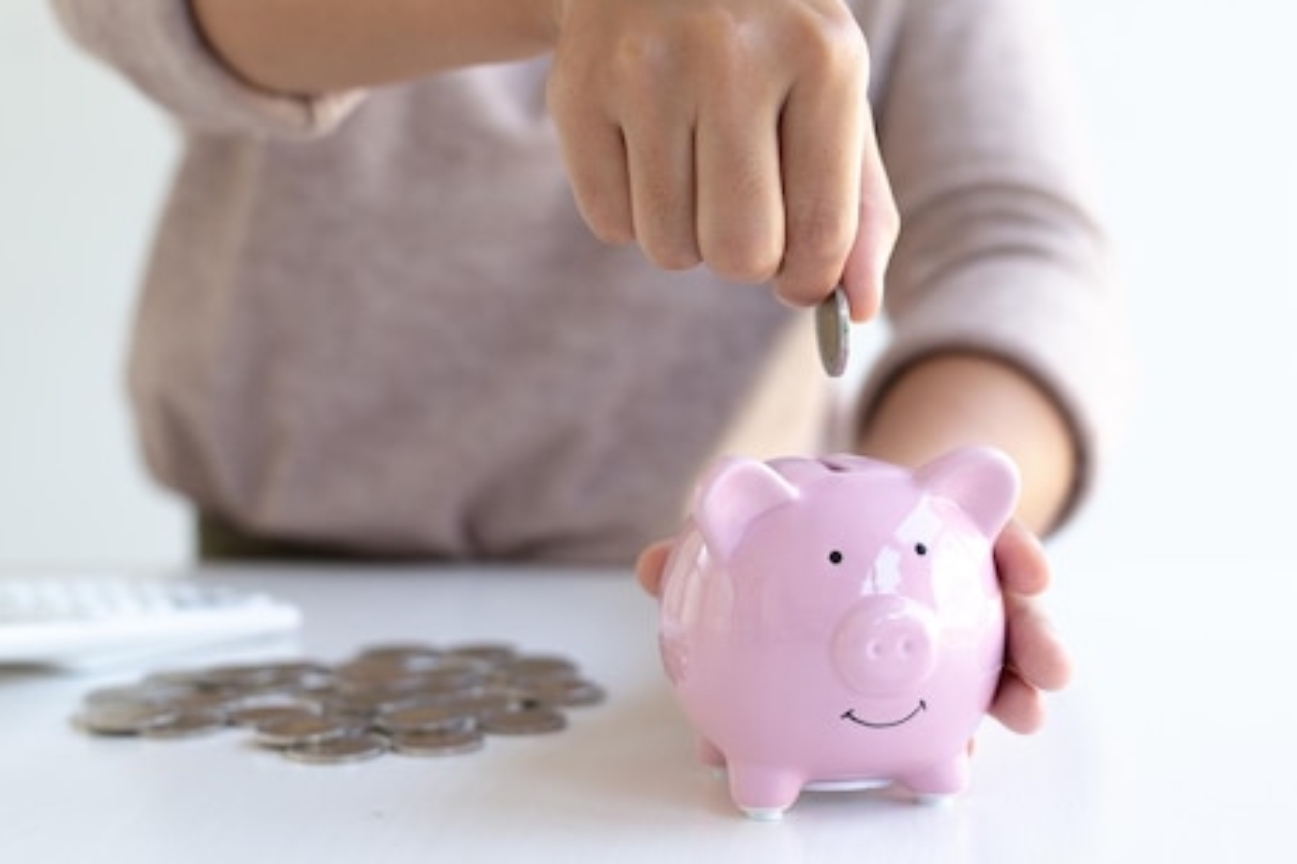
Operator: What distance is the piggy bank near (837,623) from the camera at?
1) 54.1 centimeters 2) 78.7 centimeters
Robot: 2
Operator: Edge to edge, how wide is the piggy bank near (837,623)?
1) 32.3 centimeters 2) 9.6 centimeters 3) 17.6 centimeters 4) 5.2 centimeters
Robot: 2
